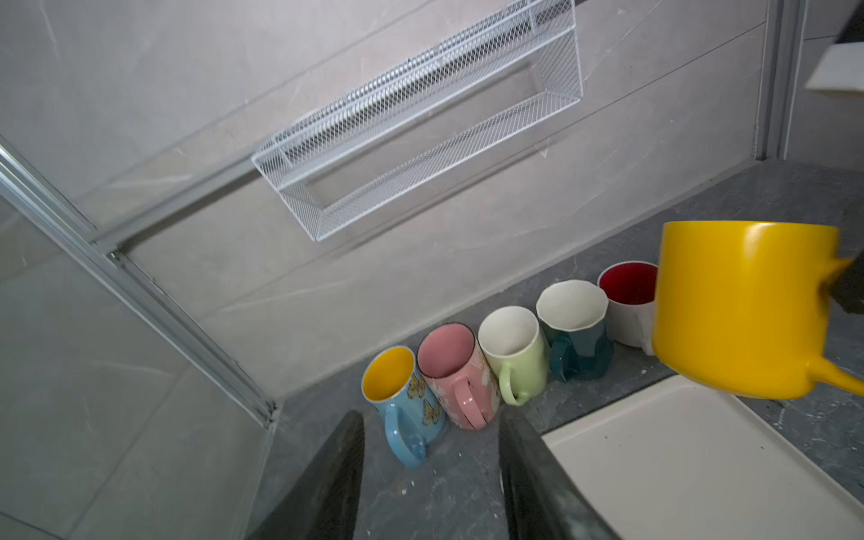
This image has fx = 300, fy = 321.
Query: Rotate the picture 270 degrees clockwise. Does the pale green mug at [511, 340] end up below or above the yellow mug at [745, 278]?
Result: Below.
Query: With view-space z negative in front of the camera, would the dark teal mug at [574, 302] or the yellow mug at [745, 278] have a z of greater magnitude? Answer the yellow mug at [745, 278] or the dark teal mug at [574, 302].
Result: The dark teal mug.
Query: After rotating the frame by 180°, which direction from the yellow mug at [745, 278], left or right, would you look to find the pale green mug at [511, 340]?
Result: Right.
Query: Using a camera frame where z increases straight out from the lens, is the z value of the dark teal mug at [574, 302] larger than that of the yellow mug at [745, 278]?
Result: Yes.
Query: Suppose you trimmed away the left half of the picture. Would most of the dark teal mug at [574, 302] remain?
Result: Yes.
